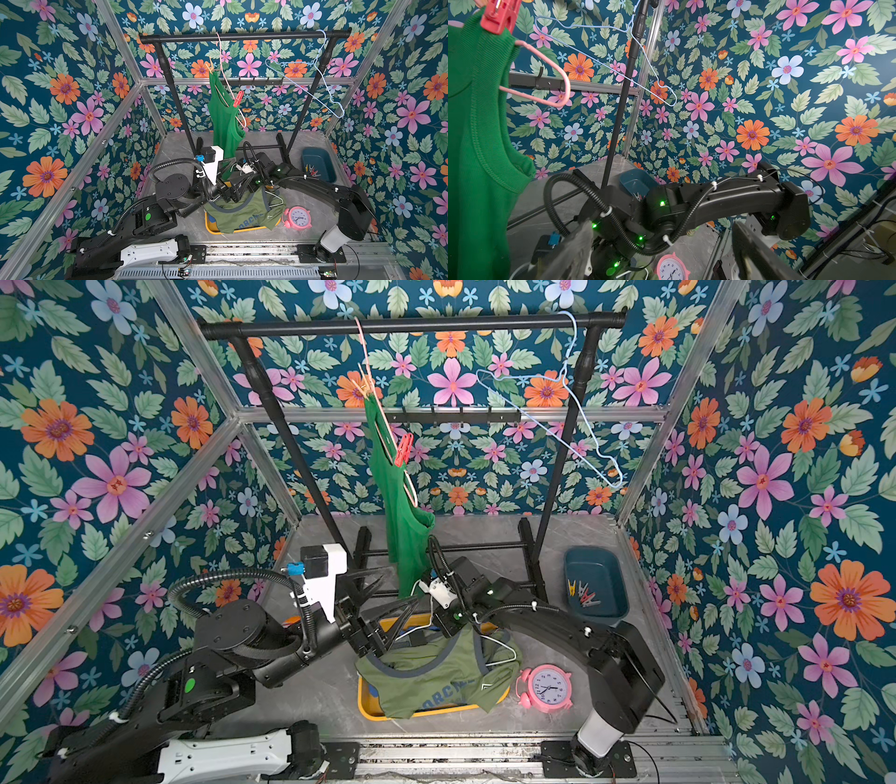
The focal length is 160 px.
How much do I need to move up or down, in my own frame, to center the gripper on the red clothespin seen at x=499, y=17? I need it in inches. No need to be exact. Spell it out.
Answer: Up five inches.
Compared with the jaws, is the red clothespin seen at x=499, y=17 on the left or the right?
Answer: Left.
Would the gripper still be short of the red clothespin seen at x=499, y=17 after advancing 2.5 inches in the direction it points?
Answer: Yes.
